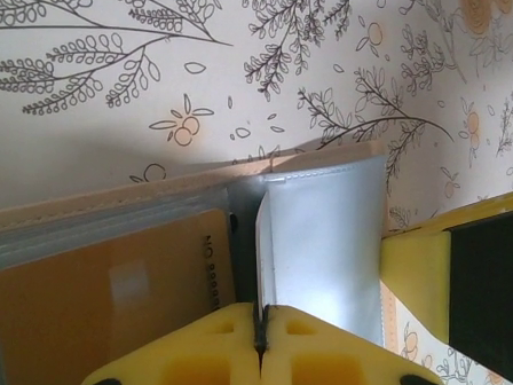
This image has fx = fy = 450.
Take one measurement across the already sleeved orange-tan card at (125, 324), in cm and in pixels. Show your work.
Physical span: about 5.4 cm
Opposite edges: (3, 359), (234, 293)
Apparent span = sqrt((234 - 3)^2 + (359 - 293)^2) = 240 px
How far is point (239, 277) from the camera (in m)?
0.12
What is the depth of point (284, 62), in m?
0.14
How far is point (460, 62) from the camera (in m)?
0.22
